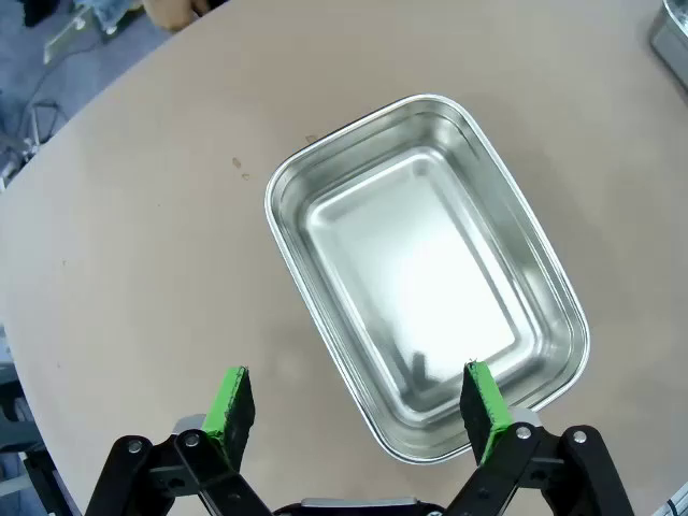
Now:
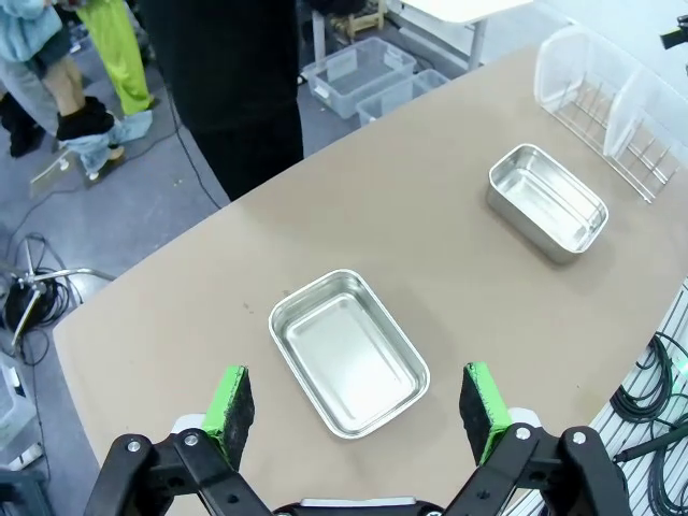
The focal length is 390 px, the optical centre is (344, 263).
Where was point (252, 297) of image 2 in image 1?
[249, 146]
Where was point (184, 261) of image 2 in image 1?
[148, 93]
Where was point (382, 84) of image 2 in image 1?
out of view
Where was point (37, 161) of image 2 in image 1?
[52, 25]
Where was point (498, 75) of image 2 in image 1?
out of view
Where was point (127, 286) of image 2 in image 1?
[69, 141]
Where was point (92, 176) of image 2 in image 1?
[110, 31]
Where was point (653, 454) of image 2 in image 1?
out of view
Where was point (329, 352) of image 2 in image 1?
[386, 259]
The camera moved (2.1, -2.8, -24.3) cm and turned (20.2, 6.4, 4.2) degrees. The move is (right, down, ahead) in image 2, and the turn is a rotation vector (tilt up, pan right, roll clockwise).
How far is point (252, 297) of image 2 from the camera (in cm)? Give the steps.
Match in image 1: (249, 146)
Lens distortion: small
With the camera's turn undone = (249, 146) rotated by (-20.2, -6.4, -4.2) degrees = (202, 294)
Parallax in x = 202 - 252 = -50 px
Pixels from centre = 202 - 344 = -142 px
Depth = (focal length * move right - pixels from centre * move ahead) / parallax = (390 * 2.1 - (-142) * (-24.3)) / (-50) = (819 - 3450.6) / (-50) = -2631.6 / (-50) = 52.6 cm
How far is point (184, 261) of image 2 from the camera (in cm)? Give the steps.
Match in image 1: (148, 93)
Lens distortion: too large to triangulate
Estimated depth ~ 55.2 cm
